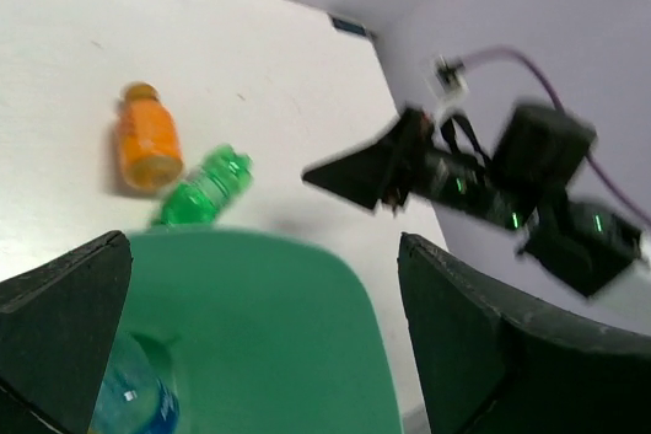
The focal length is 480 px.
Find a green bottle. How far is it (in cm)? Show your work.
Position in the image: (221, 178)
Edges: (186, 177), (220, 210)
Apparent size = sqrt((220 - 186)^2 + (210 - 177)^2) = 47 px
True size ≈ 5.4 cm
Depth = focal length * true size / apparent size = 480 * 5.4 / 47 = 55.1 cm
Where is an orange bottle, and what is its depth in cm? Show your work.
Position in the image: (150, 156)
Edges: (118, 142), (175, 131)
Apparent size = sqrt((175 - 118)^2 + (142 - 131)^2) = 58 px
True size ≈ 6.1 cm
Depth = focal length * true size / apparent size = 480 * 6.1 / 58 = 50.5 cm
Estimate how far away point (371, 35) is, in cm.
99.9
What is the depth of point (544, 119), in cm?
38.5
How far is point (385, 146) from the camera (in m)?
0.426
